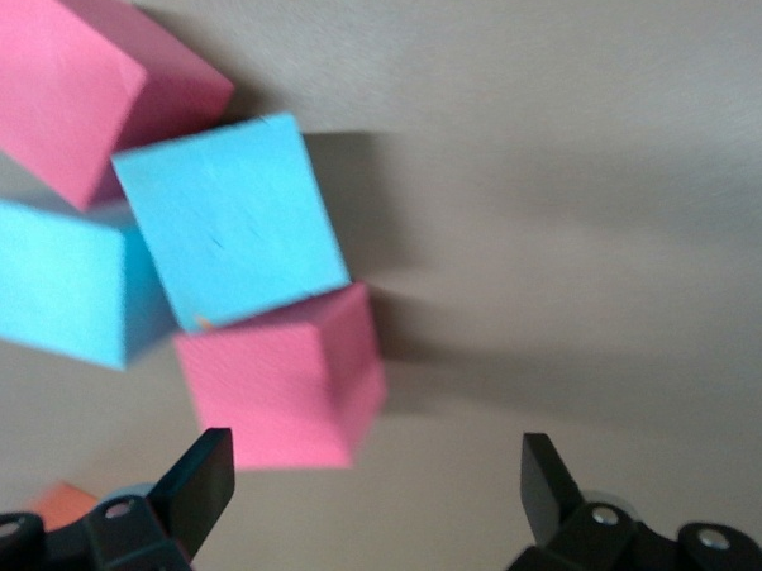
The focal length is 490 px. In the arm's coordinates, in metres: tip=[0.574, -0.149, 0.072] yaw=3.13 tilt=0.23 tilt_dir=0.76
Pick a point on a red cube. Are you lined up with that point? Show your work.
Red cube: pixel (285, 389)
Going straight down, the gripper lands at: (414, 360)
Offset right in the image ≈ -0.040 m
Offset up in the image ≈ 0.014 m, after correcting for the viewing angle (in raw pixels, the point is below the landing spot)
Image right, in the arm's axes = (cos(yaw), sin(yaw)) = (cos(3.13), sin(3.13)) = (-1.000, 0.012)
Image up, in the arm's axes = (-sin(yaw), cos(yaw)) = (-0.012, -1.000)
Move = offset right * image right + offset up * image up = -0.040 * (-1.000, 0.012) + 0.014 * (-0.012, -1.000) = (0.040, -0.014) m
Target = tip + move = (0.574, -0.149) + (0.040, -0.014) = (0.614, -0.163) m
Length of the move = sqrt(0.040^2 + (-0.014)^2) = 0.042 m
Lined up (within 0.02 m)? 0.042 >= 0.02, so no
